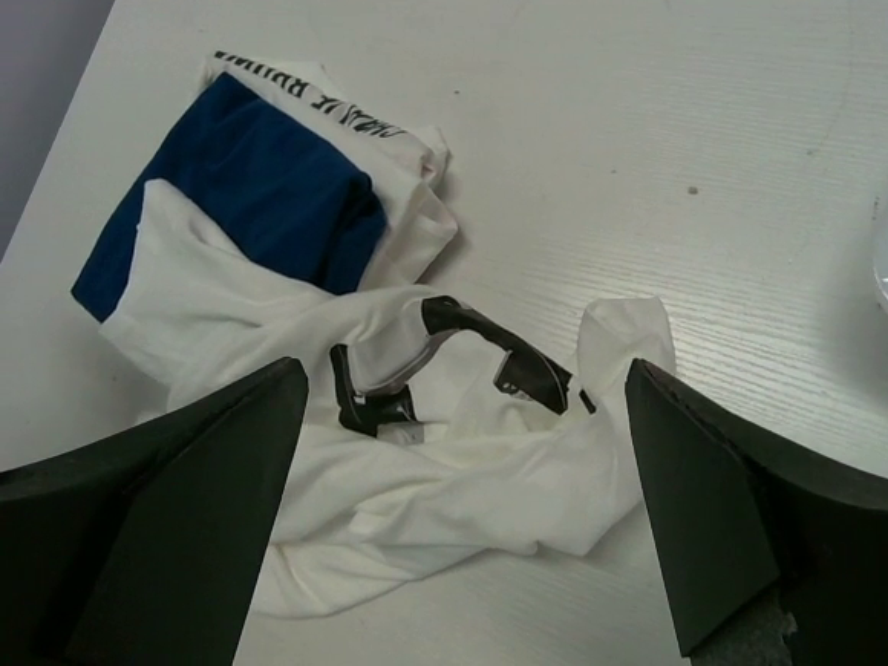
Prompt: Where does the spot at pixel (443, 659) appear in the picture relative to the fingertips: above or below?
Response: The spot at pixel (443, 659) appears below the fingertips in the picture.

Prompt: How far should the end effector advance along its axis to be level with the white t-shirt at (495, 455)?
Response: I'd say 7 centimetres.

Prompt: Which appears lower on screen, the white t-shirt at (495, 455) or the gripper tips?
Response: In the picture, the white t-shirt at (495, 455) appears lower than the gripper tips.

